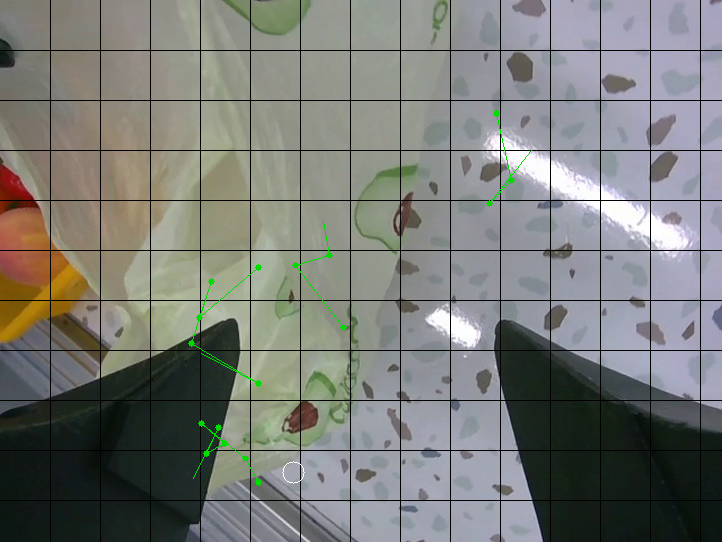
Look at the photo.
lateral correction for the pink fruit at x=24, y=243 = left
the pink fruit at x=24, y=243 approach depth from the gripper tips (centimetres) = 19
